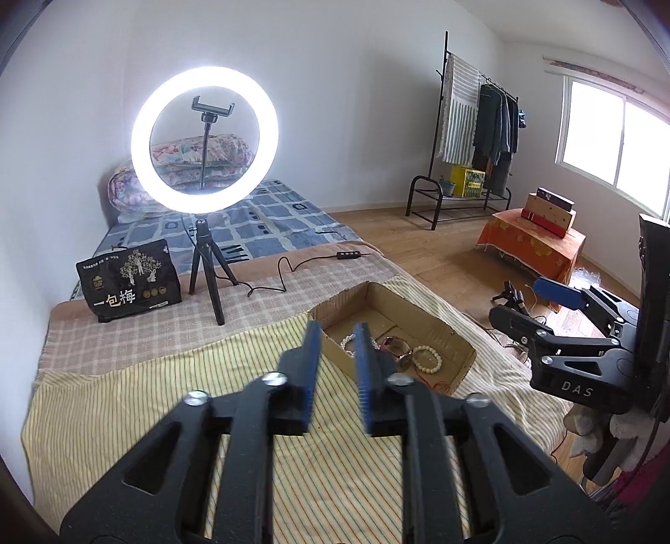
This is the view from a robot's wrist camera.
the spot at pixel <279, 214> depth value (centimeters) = 105.1
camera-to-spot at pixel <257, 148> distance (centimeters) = 39.3
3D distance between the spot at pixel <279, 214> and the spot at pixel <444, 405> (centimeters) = 105.2
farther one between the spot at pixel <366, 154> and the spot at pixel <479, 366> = spot at pixel <366, 154>
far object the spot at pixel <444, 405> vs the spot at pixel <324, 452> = spot at pixel <324, 452>
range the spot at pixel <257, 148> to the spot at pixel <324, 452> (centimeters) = 47.3
